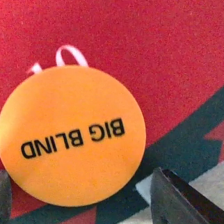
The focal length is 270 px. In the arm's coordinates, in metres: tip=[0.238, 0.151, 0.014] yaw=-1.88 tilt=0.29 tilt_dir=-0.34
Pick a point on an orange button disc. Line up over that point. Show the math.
Orange button disc: pixel (72, 133)
Spot straight below the gripper: (81, 186)
Error right in the picture: about -0.004 m
Error up in the picture: about 0.021 m
Picture right, in the arm's axes = (cos(yaw), sin(yaw)) = (cos(-1.88), sin(-1.88)) = (-0.304, -0.953)
Picture up, in the arm's axes = (-sin(yaw), cos(yaw)) = (0.953, -0.304)
Move = error right * picture right + error up * picture up = -0.004 * (-0.304, -0.953) + 0.021 * (0.953, -0.304) = (0.021, -0.003) m
New position = tip + move = (0.238, 0.151) + (0.021, -0.003) = (0.259, 0.148) m
Distance to move = sqrt(0.021^2 + (-0.003)^2) = 0.021 m
Already lined up (within 0.02 m)? 0.021 >= 0.02, so no
